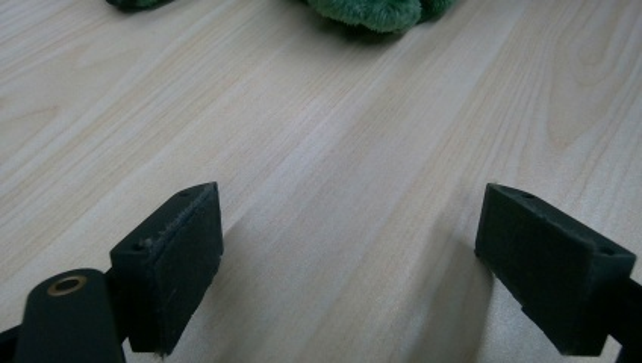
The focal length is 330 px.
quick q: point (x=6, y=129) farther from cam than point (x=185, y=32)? no
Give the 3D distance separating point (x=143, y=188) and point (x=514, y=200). 11.3 centimetres
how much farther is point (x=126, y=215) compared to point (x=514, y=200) 3.4 centimetres
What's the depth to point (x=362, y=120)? 12.8 centimetres
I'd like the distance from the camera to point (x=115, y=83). 13.6 centimetres
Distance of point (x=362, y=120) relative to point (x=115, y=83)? 10.4 centimetres
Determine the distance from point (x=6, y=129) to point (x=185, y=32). 8.0 centimetres
